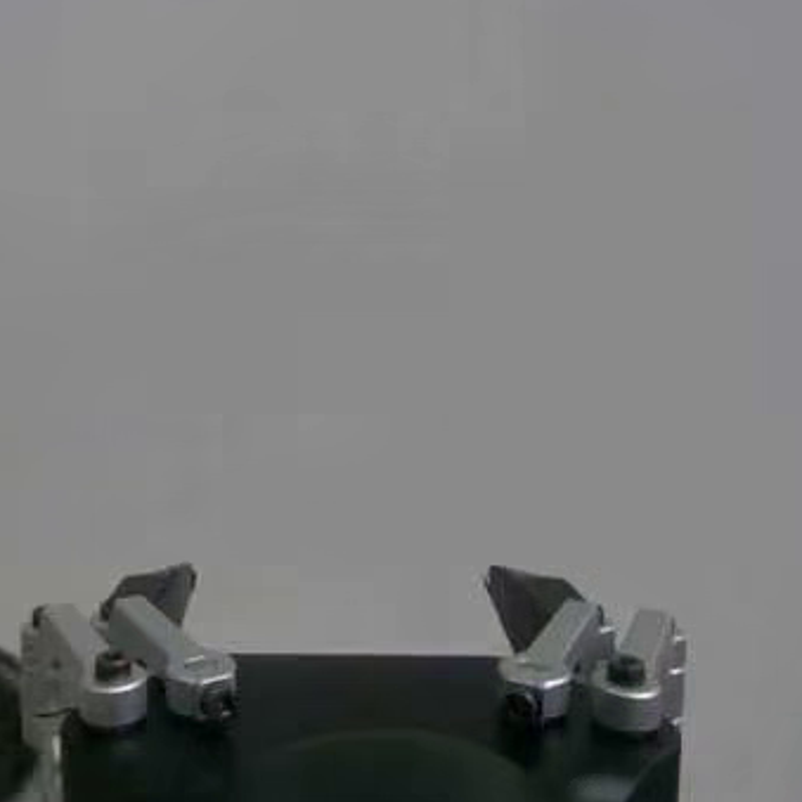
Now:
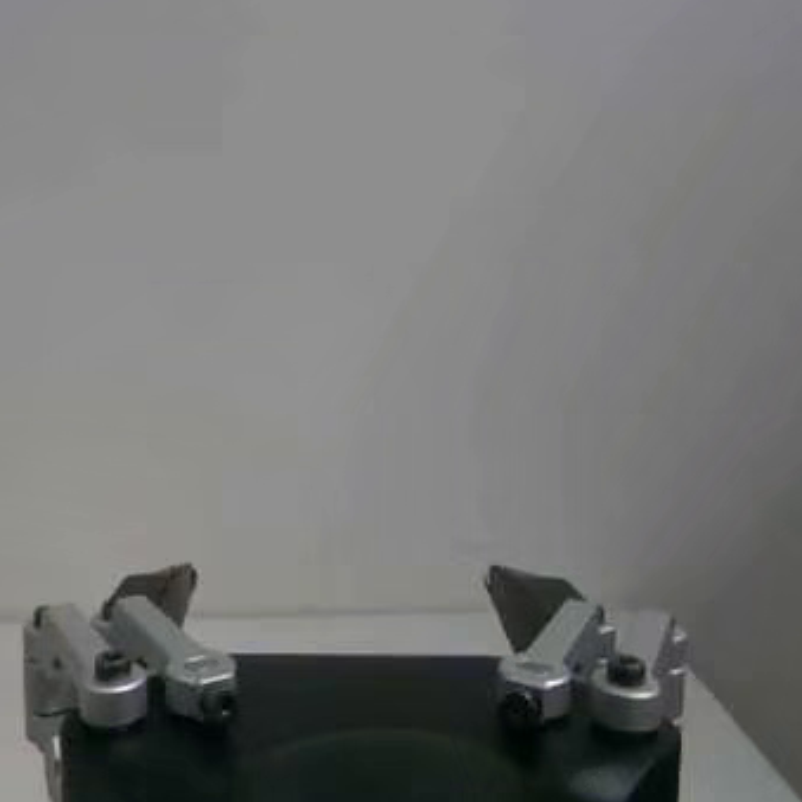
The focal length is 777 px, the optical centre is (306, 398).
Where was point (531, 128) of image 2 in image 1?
out of view
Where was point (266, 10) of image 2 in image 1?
[671, 272]
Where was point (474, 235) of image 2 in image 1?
out of view
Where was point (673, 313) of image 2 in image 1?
out of view
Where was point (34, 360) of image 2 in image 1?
[308, 633]
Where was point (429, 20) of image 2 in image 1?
out of view
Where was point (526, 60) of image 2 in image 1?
out of view
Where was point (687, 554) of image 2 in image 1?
out of view
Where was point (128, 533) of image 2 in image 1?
out of view
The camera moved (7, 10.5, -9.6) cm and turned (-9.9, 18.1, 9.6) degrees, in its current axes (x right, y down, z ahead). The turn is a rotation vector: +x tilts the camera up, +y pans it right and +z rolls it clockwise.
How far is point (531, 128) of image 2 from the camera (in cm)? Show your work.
In image 1: out of view, so can't triangulate
Estimated depth ≈ 54.5 cm
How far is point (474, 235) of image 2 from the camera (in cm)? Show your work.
In image 1: out of view, so can't triangulate
Estimated depth ≈ 56.1 cm
